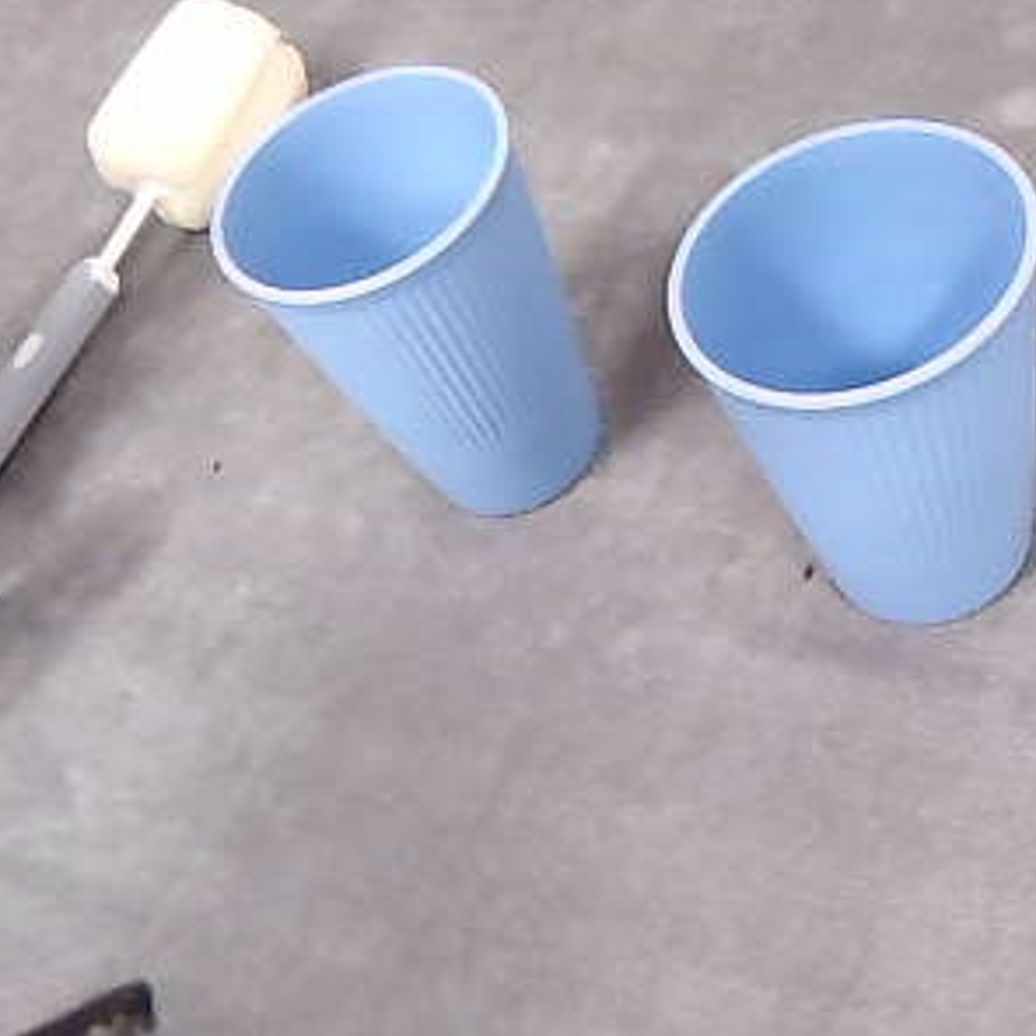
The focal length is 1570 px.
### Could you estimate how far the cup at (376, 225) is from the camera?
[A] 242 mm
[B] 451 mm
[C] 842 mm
B

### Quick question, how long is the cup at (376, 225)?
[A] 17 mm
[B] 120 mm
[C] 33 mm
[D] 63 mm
B

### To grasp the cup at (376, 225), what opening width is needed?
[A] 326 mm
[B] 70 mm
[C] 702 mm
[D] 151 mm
B

